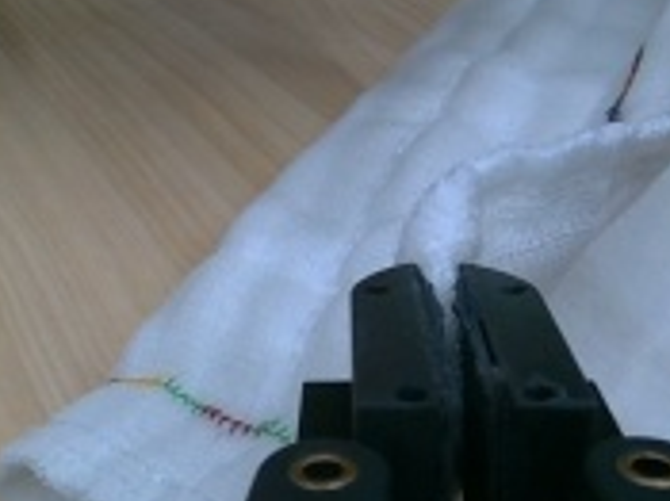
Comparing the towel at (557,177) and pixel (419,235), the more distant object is the towel at (557,177).
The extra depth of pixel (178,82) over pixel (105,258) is 4.4 cm.
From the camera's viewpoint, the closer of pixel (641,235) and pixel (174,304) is pixel (174,304).
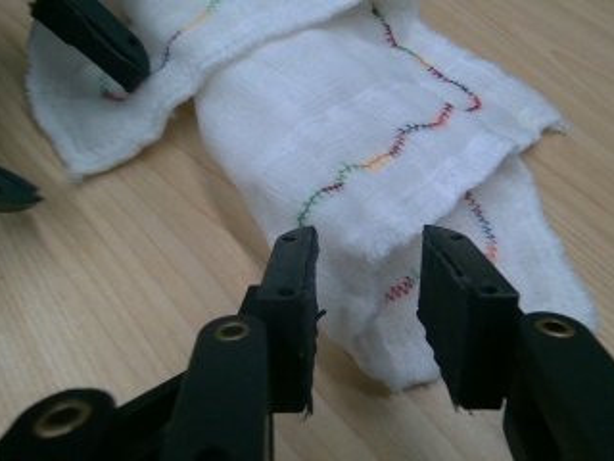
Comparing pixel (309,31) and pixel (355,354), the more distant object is pixel (309,31).
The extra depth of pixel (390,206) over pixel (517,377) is 5.5 cm.
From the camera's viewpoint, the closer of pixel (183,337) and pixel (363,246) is pixel (363,246).
